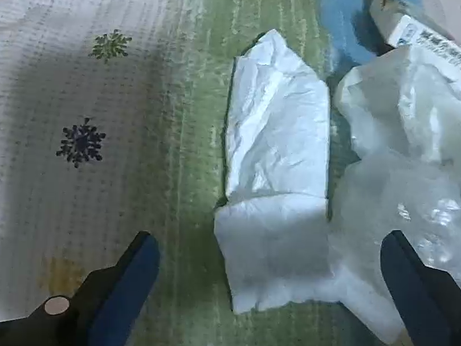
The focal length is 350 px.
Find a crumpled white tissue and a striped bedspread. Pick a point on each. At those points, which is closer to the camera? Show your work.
Crumpled white tissue: at (277, 171), depth ≈ 15.4 cm
Striped bedspread: at (9, 114), depth ≈ 13.3 cm
Depths: 13.3 < 15.4
Closer to the camera: striped bedspread
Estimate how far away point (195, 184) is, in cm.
15.9
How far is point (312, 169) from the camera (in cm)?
15.3
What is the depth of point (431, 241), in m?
0.127
